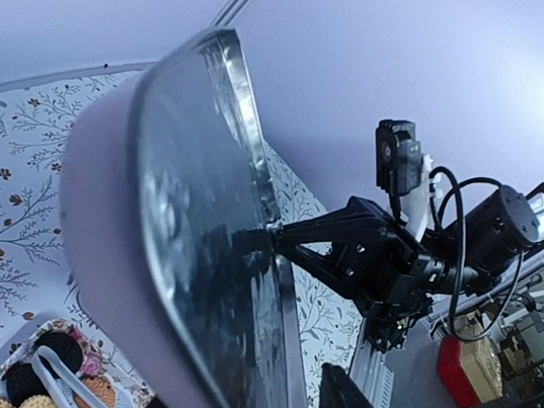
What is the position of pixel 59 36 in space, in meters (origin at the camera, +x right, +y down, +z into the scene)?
(-0.333, -0.266, 0.430)

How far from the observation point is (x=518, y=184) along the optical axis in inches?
27.46

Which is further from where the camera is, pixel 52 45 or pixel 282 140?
pixel 282 140

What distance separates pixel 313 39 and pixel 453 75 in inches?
13.28

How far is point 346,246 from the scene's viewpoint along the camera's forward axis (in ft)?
0.87

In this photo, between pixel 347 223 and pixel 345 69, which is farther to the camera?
pixel 345 69

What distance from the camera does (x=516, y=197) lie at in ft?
0.83

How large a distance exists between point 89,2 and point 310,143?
60.0cm

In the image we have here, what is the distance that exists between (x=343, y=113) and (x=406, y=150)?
60.2cm

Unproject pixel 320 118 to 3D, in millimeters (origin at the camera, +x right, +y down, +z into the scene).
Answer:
(120, -209, 829)

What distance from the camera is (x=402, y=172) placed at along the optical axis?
0.24m

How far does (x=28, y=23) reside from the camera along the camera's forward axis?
1.167 ft

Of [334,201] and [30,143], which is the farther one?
[334,201]

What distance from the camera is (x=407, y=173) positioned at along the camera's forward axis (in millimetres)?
240

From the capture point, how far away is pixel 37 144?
38.7cm

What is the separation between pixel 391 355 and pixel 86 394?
630mm

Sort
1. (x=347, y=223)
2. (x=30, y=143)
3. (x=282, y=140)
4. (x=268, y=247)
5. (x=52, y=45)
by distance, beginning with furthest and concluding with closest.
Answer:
(x=282, y=140)
(x=52, y=45)
(x=30, y=143)
(x=347, y=223)
(x=268, y=247)

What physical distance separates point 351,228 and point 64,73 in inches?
21.25

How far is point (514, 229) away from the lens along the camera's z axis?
0.23 meters

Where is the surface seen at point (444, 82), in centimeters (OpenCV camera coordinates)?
(39.2, -27.4, 68.7)

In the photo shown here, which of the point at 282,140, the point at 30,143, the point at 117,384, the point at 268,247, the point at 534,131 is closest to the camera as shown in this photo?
the point at 268,247

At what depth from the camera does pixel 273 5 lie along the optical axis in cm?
75.7

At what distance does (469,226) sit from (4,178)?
0.49 m
